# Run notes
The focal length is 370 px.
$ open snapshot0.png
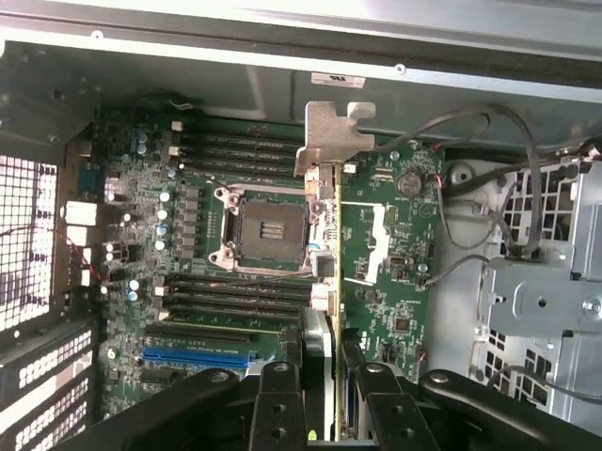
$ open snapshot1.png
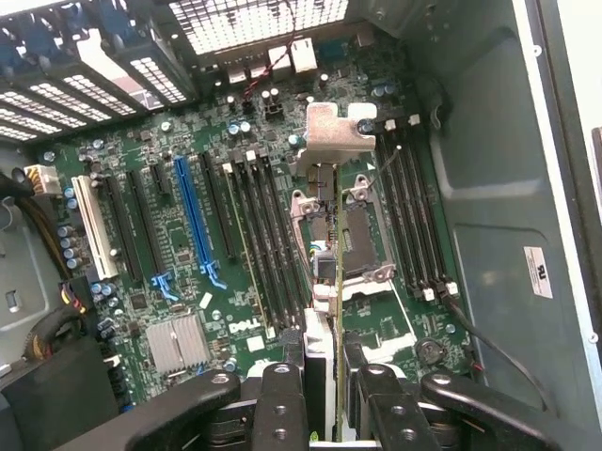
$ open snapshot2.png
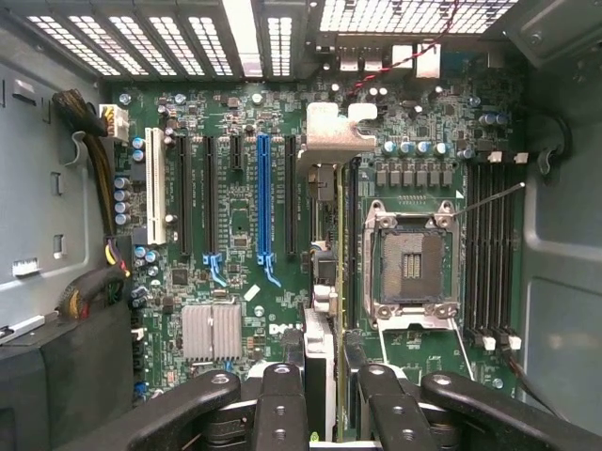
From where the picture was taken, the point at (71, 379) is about 195 millimeters away.
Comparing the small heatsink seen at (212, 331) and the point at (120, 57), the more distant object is the small heatsink seen at (212, 331).
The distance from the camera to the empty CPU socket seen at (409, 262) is 293 millimeters.
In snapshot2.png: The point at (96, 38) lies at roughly 210 millimeters from the camera.
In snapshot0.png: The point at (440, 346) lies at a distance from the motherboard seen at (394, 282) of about 82 millimeters.
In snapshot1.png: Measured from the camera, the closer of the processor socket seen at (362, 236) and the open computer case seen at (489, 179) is the open computer case.
